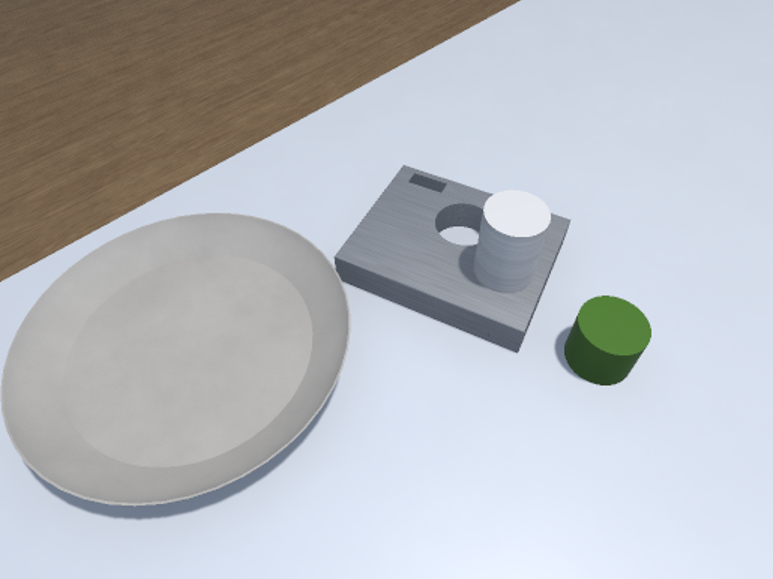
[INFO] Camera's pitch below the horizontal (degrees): 53
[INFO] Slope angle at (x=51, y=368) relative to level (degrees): 33
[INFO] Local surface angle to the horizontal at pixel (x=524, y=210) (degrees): 0
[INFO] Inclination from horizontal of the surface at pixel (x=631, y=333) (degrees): 0
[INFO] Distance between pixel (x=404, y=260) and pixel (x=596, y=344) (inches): 6
